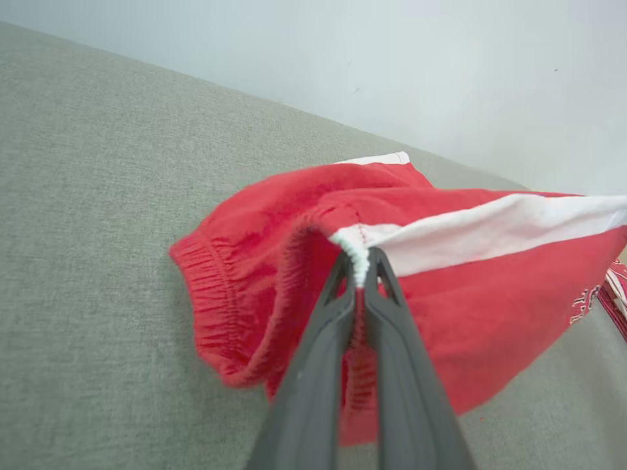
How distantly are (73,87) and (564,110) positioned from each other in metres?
0.881

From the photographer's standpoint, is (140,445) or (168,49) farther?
(168,49)

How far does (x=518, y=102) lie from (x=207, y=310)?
29.20 inches

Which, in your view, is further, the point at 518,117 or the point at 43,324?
the point at 518,117

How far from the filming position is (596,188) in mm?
910

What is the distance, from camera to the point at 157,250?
0.180 metres

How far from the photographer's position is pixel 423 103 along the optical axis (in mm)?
582

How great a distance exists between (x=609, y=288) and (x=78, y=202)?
529 millimetres

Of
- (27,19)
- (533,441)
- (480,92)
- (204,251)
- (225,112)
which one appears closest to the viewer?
(204,251)

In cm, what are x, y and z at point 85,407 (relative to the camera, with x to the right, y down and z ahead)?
(-8.8, 6.6, 13.1)

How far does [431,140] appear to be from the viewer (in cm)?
65.0

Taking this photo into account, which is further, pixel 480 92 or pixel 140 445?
pixel 480 92

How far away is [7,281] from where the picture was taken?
0.480 ft

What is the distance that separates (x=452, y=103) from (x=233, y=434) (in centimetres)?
64.7

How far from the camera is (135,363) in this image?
0.478 ft

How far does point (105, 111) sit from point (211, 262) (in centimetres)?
15.8

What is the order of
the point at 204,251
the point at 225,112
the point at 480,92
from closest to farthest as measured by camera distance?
the point at 204,251 → the point at 225,112 → the point at 480,92

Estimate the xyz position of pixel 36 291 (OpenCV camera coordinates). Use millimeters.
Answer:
(-119, 24, 148)

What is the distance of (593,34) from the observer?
1.744 feet

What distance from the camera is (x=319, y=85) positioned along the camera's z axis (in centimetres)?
52.4

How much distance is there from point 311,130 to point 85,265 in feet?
0.814

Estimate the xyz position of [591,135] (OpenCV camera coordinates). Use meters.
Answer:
(0.724, -0.261, 0.729)

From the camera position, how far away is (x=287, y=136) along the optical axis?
314 millimetres
